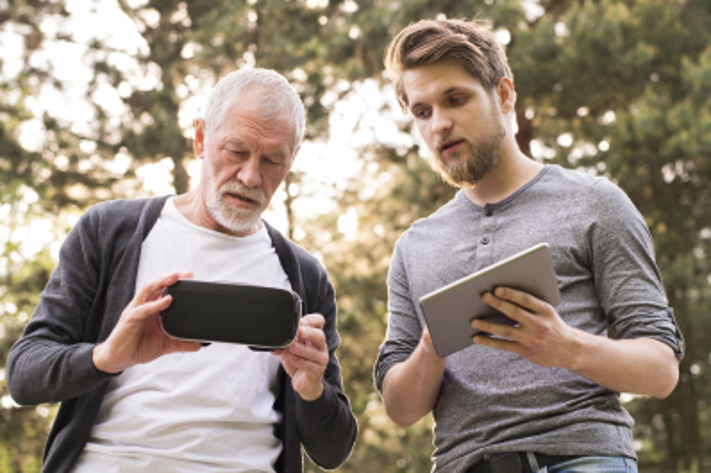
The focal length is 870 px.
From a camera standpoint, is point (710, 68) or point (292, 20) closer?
point (710, 68)

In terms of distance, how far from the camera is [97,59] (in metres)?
11.1

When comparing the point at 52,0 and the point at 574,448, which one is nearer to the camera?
the point at 574,448

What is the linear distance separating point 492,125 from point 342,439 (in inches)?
34.3

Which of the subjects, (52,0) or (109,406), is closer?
(109,406)

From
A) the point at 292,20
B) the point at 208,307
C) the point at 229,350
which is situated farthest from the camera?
the point at 292,20

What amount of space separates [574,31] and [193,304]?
25.5 feet

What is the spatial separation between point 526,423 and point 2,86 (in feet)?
34.4

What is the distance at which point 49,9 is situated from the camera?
11426 millimetres

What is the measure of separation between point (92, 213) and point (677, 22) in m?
8.73

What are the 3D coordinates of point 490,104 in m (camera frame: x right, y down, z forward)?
(0.34, -0.33, 2.20)

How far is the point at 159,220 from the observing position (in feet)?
7.31

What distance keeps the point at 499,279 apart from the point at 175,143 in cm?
901

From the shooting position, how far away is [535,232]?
81.6 inches

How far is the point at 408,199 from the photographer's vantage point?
940cm

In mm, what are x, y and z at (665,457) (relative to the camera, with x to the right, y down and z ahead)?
(4108, 2934, 11279)

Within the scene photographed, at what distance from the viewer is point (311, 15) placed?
10.5 m

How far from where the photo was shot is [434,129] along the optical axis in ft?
7.15

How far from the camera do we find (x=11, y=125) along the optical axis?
10971 millimetres

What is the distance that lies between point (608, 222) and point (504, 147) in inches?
14.4

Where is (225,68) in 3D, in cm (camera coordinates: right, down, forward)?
(-155, -201, 1060)

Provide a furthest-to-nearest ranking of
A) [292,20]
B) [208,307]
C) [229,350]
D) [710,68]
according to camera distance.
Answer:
[292,20]
[710,68]
[229,350]
[208,307]

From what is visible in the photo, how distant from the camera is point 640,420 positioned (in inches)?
455
